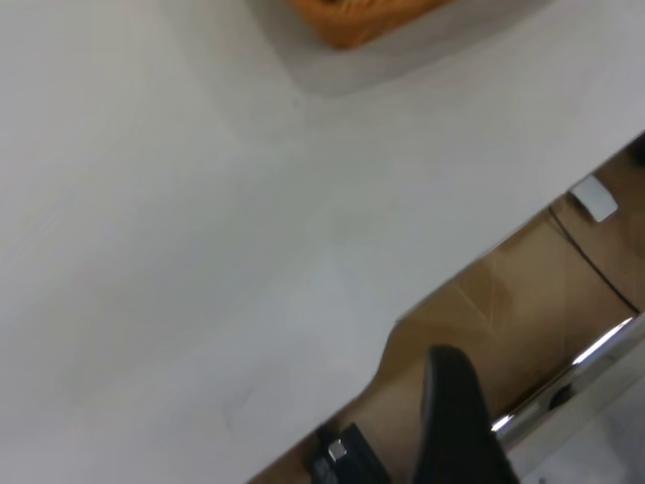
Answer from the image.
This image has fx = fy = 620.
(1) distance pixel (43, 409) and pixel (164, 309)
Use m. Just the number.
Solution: 0.100
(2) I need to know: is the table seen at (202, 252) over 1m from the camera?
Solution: no
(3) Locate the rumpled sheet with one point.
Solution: no rumpled sheet visible
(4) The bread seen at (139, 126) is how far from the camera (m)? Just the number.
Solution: no bread in view
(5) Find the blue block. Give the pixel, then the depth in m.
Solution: no blue block in this image
